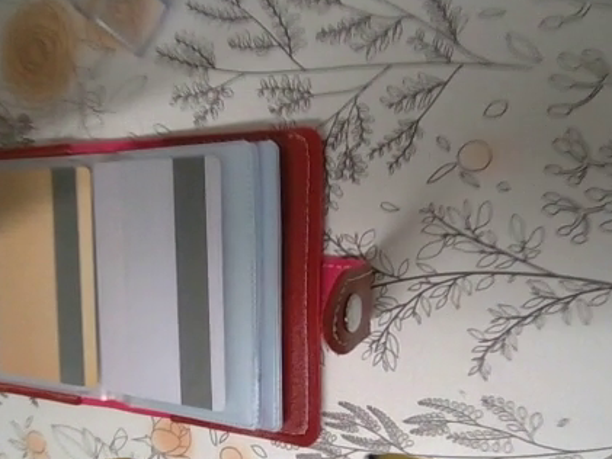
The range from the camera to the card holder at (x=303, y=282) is 7.1 inches.
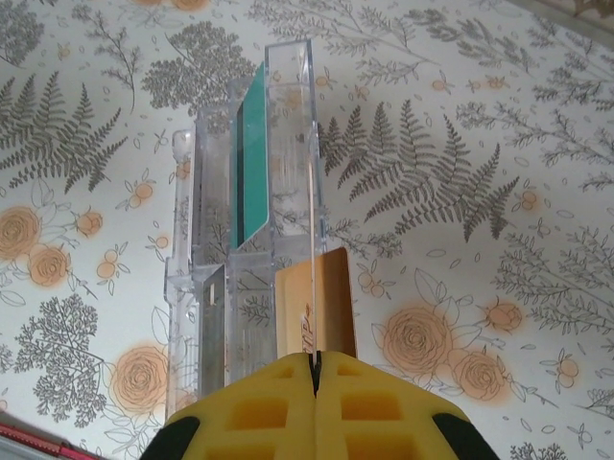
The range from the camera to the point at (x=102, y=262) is 10.2 inches.
